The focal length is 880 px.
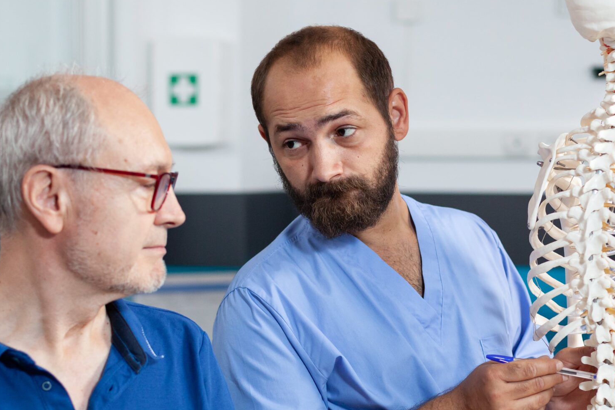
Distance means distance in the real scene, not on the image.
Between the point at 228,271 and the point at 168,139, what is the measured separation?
1.71ft

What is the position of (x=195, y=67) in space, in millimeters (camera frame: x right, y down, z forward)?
(-379, -465, 3076)

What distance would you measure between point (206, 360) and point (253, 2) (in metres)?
2.20

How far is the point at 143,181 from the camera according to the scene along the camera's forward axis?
105cm

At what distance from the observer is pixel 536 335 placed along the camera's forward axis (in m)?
1.30

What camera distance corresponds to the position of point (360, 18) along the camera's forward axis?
3.38m

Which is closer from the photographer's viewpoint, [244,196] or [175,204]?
[175,204]

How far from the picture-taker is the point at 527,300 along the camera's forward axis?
5.12 ft

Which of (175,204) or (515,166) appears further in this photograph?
(515,166)

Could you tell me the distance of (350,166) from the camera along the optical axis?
1.39 metres

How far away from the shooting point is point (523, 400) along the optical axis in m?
1.18

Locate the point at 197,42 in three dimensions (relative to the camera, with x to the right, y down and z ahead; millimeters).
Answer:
(-368, -548, 3069)

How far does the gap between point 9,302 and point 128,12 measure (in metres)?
2.25

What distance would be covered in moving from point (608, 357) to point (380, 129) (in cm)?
52

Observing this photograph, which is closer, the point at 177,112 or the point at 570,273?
the point at 570,273

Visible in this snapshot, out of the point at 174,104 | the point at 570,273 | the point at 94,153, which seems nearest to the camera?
the point at 94,153

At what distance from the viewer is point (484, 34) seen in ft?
10.6

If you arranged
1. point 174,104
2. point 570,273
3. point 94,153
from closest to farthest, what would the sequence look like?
point 94,153
point 570,273
point 174,104

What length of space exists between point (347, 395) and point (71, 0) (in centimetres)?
212

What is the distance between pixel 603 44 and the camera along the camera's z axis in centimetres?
126

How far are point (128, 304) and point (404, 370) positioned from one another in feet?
1.43

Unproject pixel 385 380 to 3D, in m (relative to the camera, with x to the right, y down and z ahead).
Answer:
(0.12, 0.27, 1.34)

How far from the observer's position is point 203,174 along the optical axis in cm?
315
